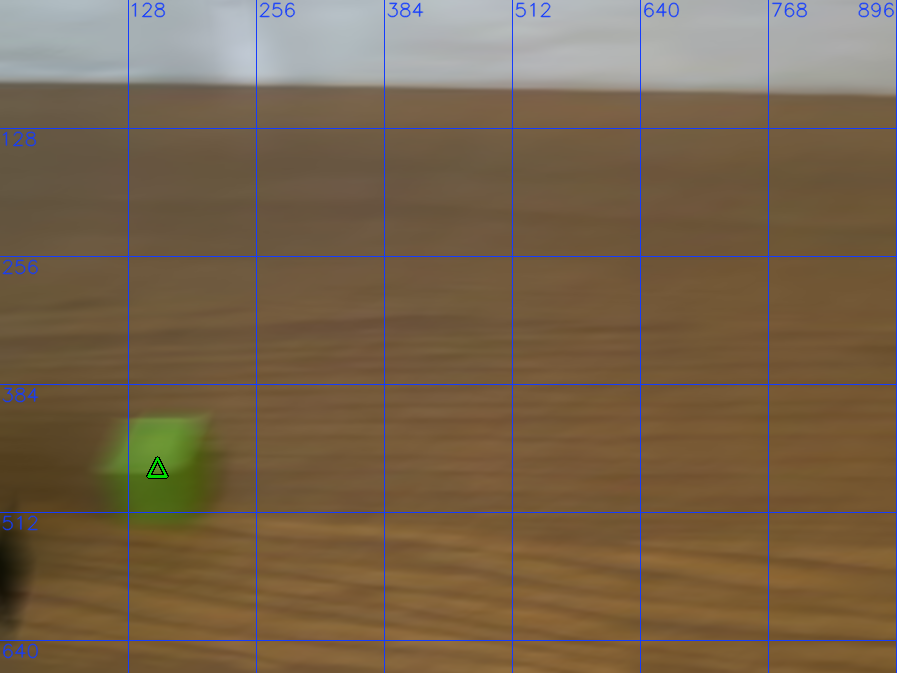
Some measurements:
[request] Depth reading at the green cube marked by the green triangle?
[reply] The depth is 30.5 cm.
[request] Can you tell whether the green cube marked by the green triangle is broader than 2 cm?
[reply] yep
